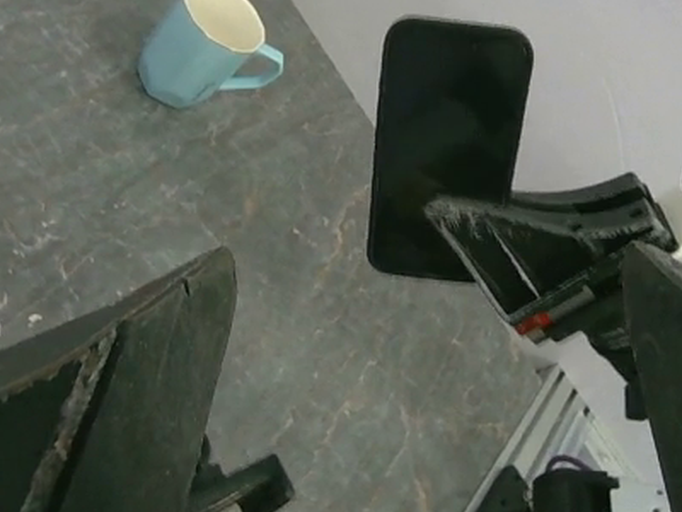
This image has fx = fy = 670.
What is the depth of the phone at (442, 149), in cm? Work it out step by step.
True size ≈ 7.4 cm
Edge pixels: (375, 142), (515, 157)
Size in the image = √((515 − 375)² + (157 − 142)²) = 141 px
Distance = focal length × true size / size in the image = 670 × 7.4 / 141 = 35.2 cm
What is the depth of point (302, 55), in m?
0.856
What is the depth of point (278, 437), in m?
0.552
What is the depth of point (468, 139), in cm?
35.0
